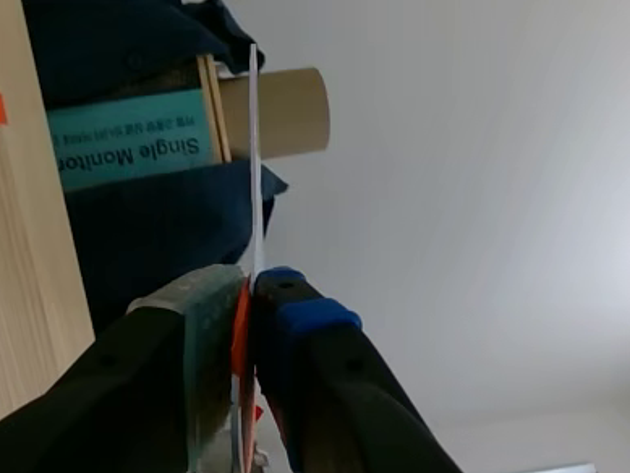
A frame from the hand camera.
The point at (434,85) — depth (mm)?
About 1122mm
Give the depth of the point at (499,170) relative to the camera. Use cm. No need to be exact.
About 130cm
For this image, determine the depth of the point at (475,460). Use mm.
About 2378mm
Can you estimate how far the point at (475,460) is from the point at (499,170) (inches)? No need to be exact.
About 58in
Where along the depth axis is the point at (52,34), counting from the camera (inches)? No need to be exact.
About 19in
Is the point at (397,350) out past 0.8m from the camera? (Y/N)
Y
